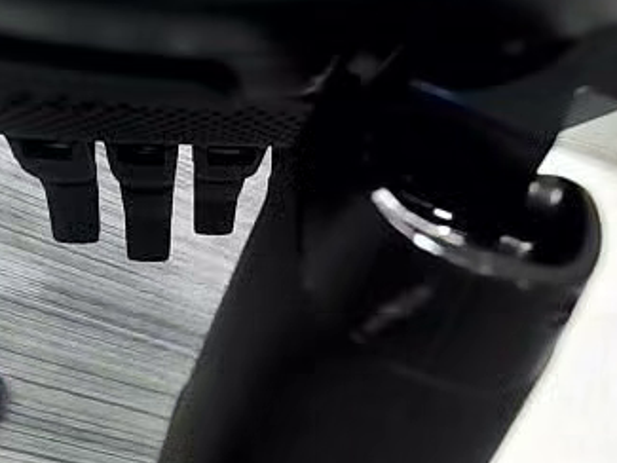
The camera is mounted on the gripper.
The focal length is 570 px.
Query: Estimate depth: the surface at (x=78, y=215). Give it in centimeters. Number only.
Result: 13.4
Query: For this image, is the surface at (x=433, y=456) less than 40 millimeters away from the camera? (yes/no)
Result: no
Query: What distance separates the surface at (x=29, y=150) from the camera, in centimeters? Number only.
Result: 9.6
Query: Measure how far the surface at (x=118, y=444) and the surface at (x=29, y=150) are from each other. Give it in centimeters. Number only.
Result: 53.8
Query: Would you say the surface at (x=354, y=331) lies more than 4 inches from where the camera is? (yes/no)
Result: no
